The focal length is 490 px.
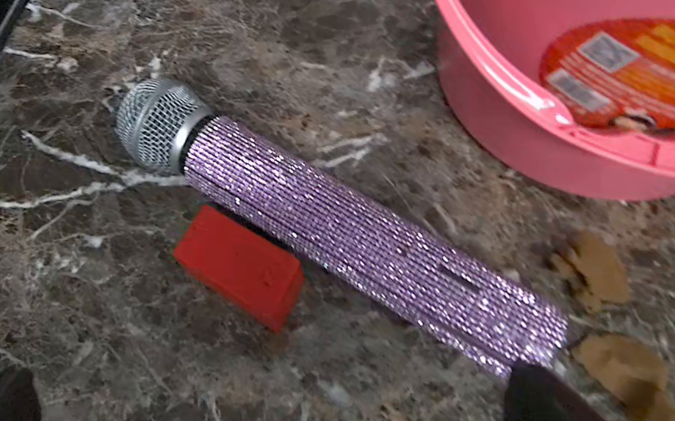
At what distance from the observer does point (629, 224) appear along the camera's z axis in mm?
277

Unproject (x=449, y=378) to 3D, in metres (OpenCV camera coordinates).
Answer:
(0.047, 0.067, 0.250)

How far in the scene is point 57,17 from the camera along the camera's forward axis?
1.104 feet

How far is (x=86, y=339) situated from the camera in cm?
25.2

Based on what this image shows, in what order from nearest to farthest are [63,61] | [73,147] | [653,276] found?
[653,276] → [73,147] → [63,61]

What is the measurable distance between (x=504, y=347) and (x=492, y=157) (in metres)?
0.105

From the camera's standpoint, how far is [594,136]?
19.7 cm

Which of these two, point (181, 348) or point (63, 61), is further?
point (63, 61)

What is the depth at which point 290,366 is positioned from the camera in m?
0.250

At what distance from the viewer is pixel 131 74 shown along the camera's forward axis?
0.316m

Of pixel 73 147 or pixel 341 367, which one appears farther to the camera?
pixel 73 147

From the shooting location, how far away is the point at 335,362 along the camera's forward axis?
9.89 inches

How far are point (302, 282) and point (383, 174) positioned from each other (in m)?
0.073

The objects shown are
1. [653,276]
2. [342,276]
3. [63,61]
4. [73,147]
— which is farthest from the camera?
[63,61]

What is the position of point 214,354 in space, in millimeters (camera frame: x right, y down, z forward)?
(-62, 64, 251)

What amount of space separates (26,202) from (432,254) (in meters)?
0.233

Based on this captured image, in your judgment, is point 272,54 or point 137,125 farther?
point 272,54

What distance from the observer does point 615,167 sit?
9.48 inches

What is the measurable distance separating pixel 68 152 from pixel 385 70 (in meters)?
0.208

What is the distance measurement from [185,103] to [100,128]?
0.084 m

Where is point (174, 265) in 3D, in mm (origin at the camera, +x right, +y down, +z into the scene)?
(-89, 27, 266)

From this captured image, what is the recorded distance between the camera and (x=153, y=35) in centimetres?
32.9

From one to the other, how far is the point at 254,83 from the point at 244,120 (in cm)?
2.8
